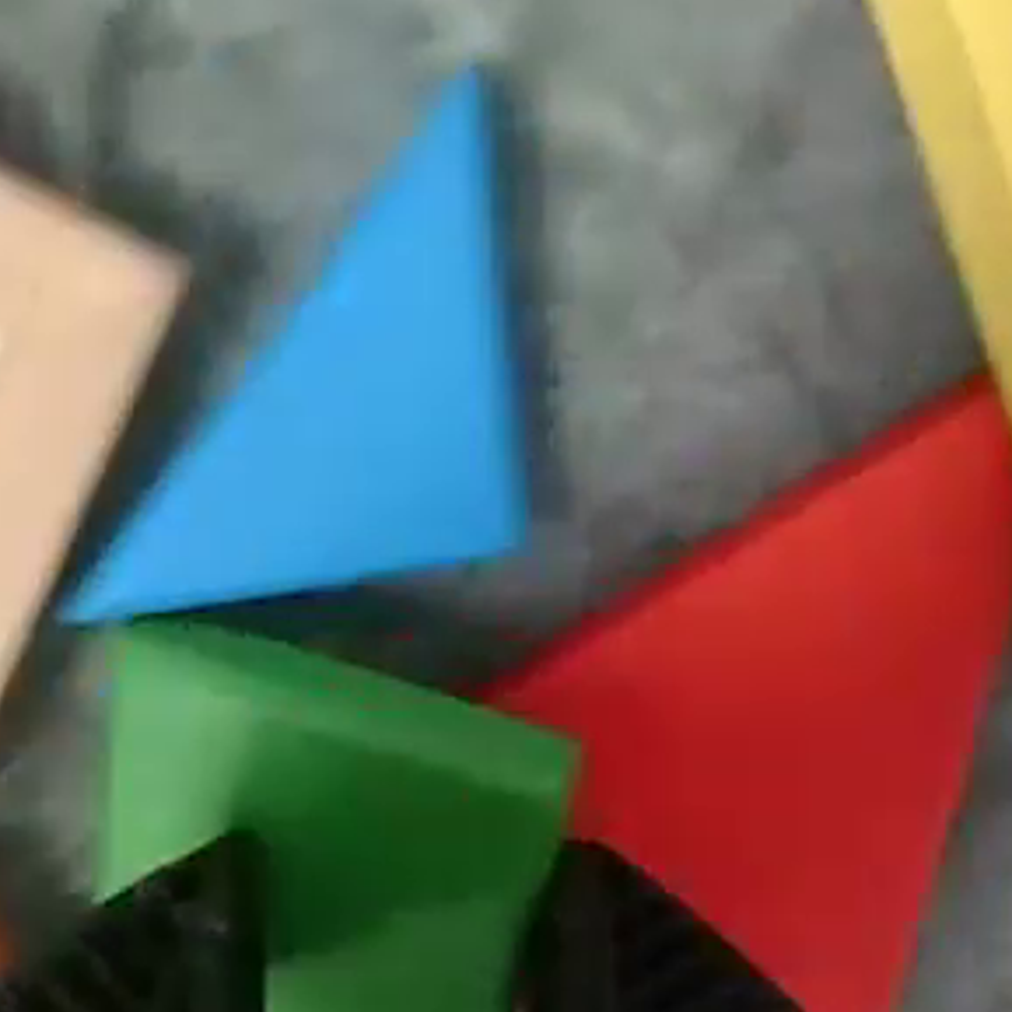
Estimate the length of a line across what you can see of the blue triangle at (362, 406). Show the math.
Physical size: about 2.3 cm
Edges: (264, 337), (528, 522)
Size in pixels = sqrt((528 - 264)^2 + (522 - 337)^2) = 322 px
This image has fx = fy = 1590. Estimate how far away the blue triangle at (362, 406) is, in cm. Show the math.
Depth = focal length * physical size / size in pixels = 1590 * 2.3 / 322 = 11.4 cm
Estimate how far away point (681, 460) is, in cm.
12.2
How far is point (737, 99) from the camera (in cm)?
11.4
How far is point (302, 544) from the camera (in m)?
0.12
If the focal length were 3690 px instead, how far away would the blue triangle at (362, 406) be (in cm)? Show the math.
Depth = focal length * physical size / size in pixels = 3690 * 2.3 / 322 = 26.4 cm
